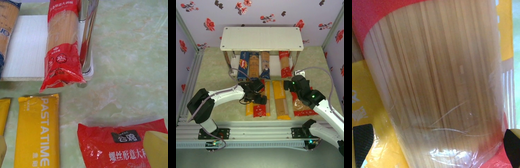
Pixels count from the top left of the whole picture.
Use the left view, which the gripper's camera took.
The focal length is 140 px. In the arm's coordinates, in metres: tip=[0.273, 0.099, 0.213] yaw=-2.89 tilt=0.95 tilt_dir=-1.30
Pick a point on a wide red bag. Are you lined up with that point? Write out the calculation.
Wide red bag: at (116, 149)
Spot straight below the gripper: (76, 155)
Offset right in the image ≈ 0.066 m
Offset up in the image ≈ 0.005 m
Image right, in the arm's axes = (cos(yaw), sin(yaw)) = (cos(-2.89), sin(-2.89)) = (-0.969, -0.249)
Image up, in the arm's axes = (-sin(yaw), cos(yaw)) = (0.249, -0.969)
Move = offset right × image right + offset up × image up = 0.066 × (-0.969, -0.249) + 0.005 × (0.249, -0.969) = (-0.063, -0.021) m
Goal = tip + move = (0.273, 0.099) + (-0.063, -0.021) = (0.210, 0.078) m
Distance to move = √((-0.063)² + (-0.021)²) = 0.066 m
Lined up (within 0.02 m)? 0.066 ≥ 0.02, so no
